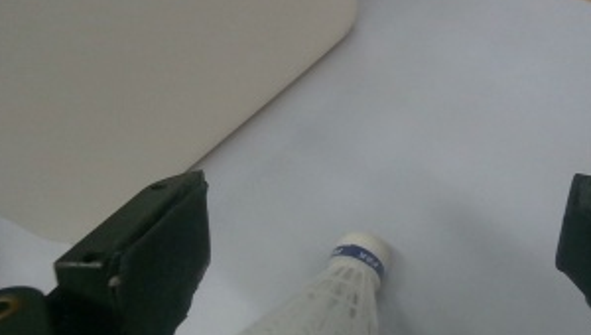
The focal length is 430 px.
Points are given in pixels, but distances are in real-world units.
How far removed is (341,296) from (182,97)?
12.3 cm

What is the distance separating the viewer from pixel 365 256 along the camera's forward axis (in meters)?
0.180

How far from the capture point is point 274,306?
20.0 centimetres

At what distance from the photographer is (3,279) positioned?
24.4cm

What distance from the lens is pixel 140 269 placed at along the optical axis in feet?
0.227

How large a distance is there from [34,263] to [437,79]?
10.06 inches

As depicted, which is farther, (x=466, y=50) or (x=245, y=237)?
(x=466, y=50)

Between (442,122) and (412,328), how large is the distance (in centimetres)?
11.9

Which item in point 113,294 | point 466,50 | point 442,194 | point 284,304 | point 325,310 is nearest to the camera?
point 113,294

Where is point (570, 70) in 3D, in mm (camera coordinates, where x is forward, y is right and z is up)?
(247, 169, 60)

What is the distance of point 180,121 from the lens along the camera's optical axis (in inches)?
8.92

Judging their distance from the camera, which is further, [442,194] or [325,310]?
[442,194]

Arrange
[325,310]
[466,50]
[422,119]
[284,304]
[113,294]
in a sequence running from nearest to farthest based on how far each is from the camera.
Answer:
1. [113,294]
2. [325,310]
3. [284,304]
4. [422,119]
5. [466,50]

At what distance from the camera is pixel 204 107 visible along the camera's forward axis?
9.16 inches

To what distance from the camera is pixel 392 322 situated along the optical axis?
0.187 m

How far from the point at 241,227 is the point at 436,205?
103 mm

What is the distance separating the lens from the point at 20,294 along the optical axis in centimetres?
6.6

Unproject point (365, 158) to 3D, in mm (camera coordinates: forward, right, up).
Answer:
(241, 40, 5)

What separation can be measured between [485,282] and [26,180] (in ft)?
0.671

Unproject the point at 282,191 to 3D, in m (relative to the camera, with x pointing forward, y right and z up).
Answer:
(0.239, -0.006, -0.014)

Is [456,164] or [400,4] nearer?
[456,164]

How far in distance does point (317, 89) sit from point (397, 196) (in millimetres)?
95

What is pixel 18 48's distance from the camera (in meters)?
0.157
